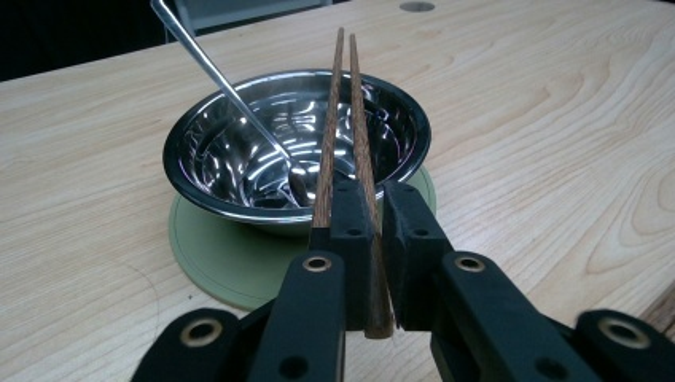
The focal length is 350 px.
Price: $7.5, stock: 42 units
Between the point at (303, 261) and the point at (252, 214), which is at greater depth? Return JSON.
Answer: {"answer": "point at (252, 214)"}
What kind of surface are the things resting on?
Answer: A light wood-grain tabletop
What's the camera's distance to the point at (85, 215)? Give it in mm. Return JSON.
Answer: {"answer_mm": 211}
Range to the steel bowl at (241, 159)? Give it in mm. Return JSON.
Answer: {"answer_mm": 209}
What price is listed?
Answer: The listed price is $7.5.
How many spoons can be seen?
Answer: There is one spoon.
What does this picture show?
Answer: A black robot gripper holds a pair of brown chopsticks in front of a shiny metal bowl with a spoon in it, set on a round green mat on a table.
